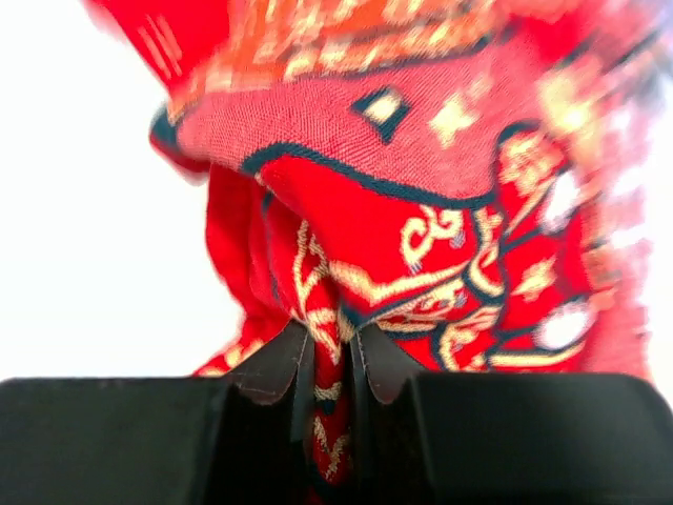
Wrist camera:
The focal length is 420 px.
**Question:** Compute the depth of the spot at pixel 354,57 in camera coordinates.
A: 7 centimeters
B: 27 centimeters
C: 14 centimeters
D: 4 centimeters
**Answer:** C: 14 centimeters

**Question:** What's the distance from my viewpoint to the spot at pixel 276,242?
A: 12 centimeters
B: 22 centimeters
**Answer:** A: 12 centimeters

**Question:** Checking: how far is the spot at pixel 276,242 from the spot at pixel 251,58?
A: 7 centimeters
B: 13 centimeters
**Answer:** A: 7 centimeters

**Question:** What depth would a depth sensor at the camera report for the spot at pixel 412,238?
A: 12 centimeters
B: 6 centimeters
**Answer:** A: 12 centimeters

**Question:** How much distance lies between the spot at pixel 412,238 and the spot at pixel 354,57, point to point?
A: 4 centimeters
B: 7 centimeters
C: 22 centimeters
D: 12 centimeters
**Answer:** B: 7 centimeters

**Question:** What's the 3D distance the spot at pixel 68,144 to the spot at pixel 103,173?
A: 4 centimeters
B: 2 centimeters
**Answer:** A: 4 centimeters

